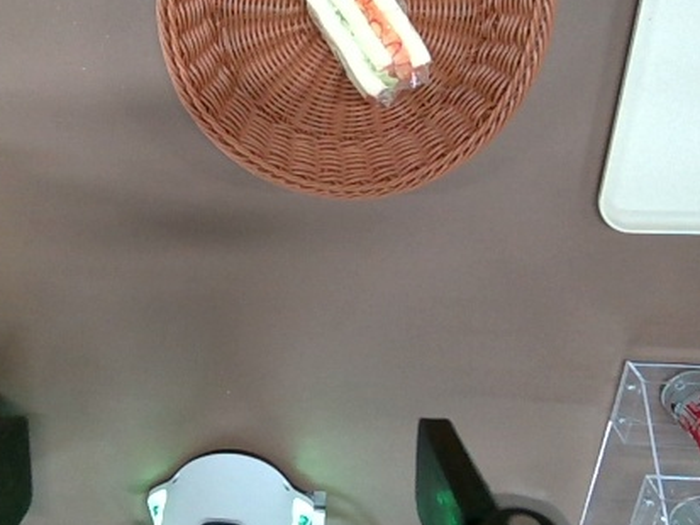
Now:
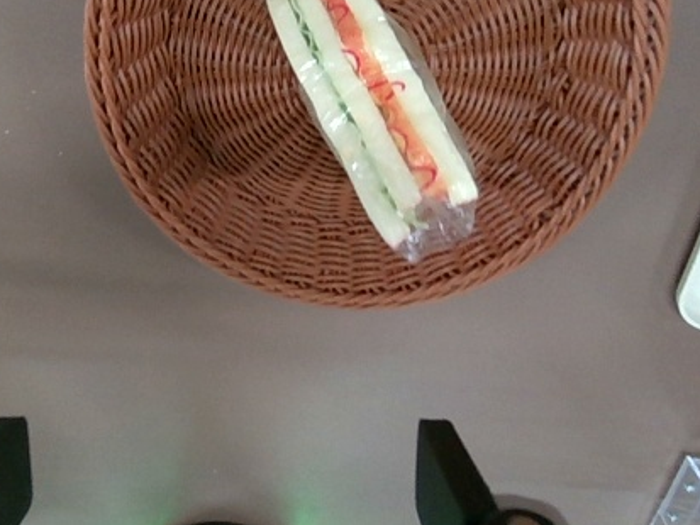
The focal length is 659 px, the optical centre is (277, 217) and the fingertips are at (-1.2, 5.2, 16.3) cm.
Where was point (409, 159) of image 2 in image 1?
[384, 39]
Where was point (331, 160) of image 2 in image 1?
[328, 83]
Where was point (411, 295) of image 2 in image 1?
[390, 184]
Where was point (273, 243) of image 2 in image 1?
[284, 148]
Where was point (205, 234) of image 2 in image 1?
[235, 135]
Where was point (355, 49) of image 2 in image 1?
out of view
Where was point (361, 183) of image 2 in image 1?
[351, 59]
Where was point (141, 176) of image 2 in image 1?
[190, 85]
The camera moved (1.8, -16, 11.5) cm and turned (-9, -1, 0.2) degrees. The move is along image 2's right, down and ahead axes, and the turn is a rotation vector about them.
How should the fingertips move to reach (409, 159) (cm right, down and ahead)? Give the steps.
Match in image 1: (384, 39)
Lens distortion: small
Without the rotation = (384, 39) rotated by (9, 1, -0.2) degrees = (402, -79)
Disparity in y = -79 - 159 = -238 px
Pixels from centre = -79 - 217 = -296 px
Depth = (focal length * move down - pixels from centre * move ahead) / disparity = (659 * (-16) - (-296) * 11.5) / (-238) = (-10544 - (-3404)) / (-238) = -7140 / (-238) = 30.0 cm
Right of the camera = (x - centre x) * depth / focal length = (409 - 277) * 30.0 / 659 = 6.0 cm
Down from the camera = (y - centre y) * depth / focal length = (159 - 217) * 30.0 / 659 = -2.6 cm
Offset = (right, down, depth) - fingertips = (6.0, -2.6, 30.0) - (-1.2, 5.2, 16.3) = (7.2, -7.8, 13.7) cm
Between the fingers? no
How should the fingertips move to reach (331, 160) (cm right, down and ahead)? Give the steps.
Match in image 1: (328, 83)
Lens distortion: small
Without the rotation = (328, 83) rotated by (9, 1, -0.2) degrees = (342, -30)
Disparity in y = -30 - 160 = -190 px
Pixels from centre = -30 - 217 = -247 px
Depth = (focal length * move down - pixels from centre * move ahead) / disparity = (659 * (-16) - (-247) * 11.5) / (-190) = (-10544 - (-2840.5)) / (-190) = -7703.5 / (-190) = 40.5 cm
Right of the camera = (x - centre x) * depth / focal length = (331 - 277) * 40.5 / 659 = 3.3 cm
Down from the camera = (y - centre y) * depth / focal length = (160 - 217) * 40.5 / 659 = -3.5 cm
Offset = (right, down, depth) - fingertips = (3.3, -3.5, 40.5) - (-1.2, 5.2, 16.3) = (4.5, -8.7, 24.2) cm
Between the fingers? no
